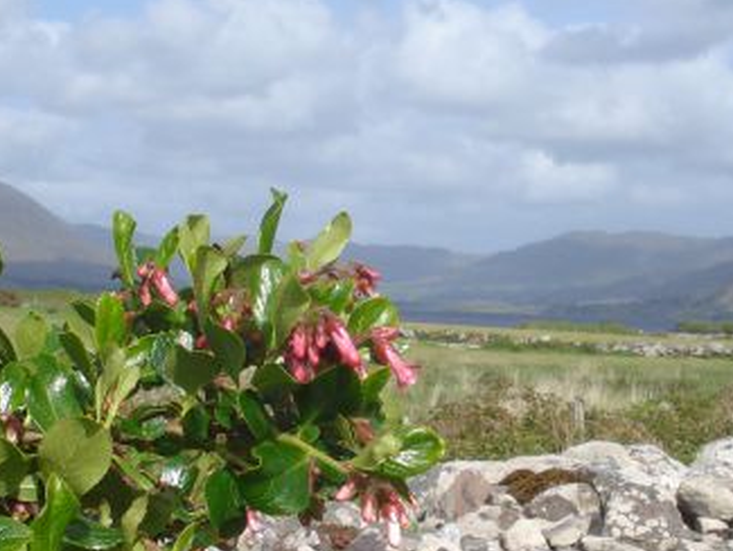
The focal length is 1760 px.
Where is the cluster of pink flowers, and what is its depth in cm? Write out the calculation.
Location: (341, 351)
Opposite edges: (287, 344), (413, 366)
Apparent size = √((413 - 287)² + (366 - 344)²) = 128 px
Actual size ≈ 5.8 cm
Depth = focal length × actual size / apparent size = 1760 × 5.8 / 128 = 79.8 cm
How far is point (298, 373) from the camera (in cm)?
79.4
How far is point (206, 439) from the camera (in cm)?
82.1
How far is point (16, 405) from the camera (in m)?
0.777
